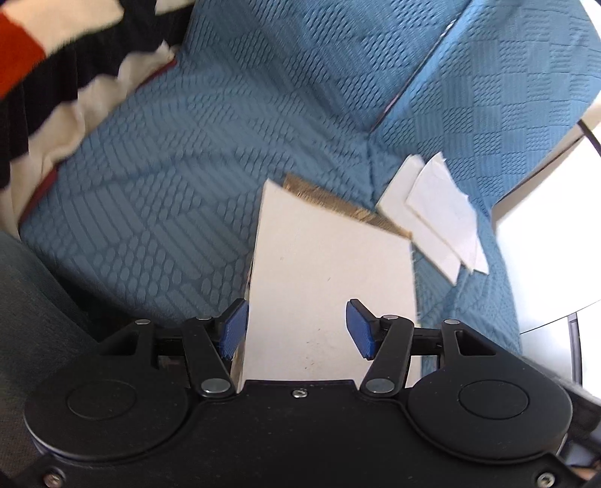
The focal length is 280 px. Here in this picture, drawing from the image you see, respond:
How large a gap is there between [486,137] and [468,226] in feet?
0.600

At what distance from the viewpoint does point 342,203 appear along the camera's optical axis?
34.1 cm

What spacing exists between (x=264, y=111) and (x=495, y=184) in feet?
1.700

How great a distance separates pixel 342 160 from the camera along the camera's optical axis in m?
0.402

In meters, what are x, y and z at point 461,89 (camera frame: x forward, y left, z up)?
(0.364, -0.269, 0.246)

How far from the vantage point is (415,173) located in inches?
18.58

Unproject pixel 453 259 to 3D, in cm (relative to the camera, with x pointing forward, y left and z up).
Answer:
(40.5, -24.8, -3.6)

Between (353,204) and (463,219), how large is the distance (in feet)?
0.923

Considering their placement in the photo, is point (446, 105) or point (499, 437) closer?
point (499, 437)

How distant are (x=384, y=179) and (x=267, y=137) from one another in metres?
0.195

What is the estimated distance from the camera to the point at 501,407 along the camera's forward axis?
4.1cm

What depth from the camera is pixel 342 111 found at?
1.431 ft

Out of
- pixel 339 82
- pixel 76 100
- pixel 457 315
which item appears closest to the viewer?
pixel 76 100

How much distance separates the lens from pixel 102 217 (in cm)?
21.4

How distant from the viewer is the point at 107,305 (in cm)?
18.8

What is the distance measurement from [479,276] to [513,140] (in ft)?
0.943

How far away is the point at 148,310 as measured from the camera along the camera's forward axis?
0.201 meters

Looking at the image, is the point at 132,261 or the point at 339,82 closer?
the point at 132,261

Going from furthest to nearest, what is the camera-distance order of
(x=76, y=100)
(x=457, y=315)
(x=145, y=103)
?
(x=457, y=315), (x=145, y=103), (x=76, y=100)

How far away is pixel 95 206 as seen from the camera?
0.215m

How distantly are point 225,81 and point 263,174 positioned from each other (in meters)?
0.195

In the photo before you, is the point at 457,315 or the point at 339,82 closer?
the point at 457,315

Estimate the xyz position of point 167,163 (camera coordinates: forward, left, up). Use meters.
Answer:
(0.271, 0.141, 0.079)
